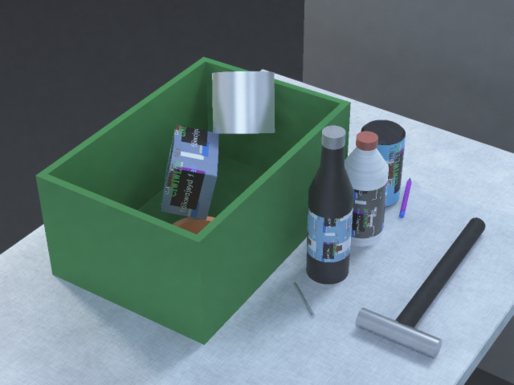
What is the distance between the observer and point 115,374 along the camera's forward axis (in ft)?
4.042

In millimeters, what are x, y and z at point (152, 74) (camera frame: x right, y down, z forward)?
(-339, -383, 3201)

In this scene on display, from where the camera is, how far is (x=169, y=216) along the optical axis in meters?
1.489

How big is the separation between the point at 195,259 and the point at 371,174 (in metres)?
0.307

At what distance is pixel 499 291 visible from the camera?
135.2cm

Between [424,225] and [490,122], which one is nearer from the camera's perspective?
[424,225]

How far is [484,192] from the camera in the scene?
153.7 cm

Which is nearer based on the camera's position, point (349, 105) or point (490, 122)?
point (349, 105)

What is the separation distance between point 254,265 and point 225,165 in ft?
1.014

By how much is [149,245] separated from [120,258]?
0.224 feet

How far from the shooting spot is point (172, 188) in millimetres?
1372

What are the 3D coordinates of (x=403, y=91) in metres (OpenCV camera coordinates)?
(0.281, -0.195, 1.895)

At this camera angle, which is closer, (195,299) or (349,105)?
(195,299)

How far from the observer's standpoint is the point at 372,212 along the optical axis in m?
1.398

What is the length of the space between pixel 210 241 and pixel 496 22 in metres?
0.779

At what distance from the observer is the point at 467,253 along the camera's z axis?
55.19 inches

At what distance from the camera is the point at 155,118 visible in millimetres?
1464
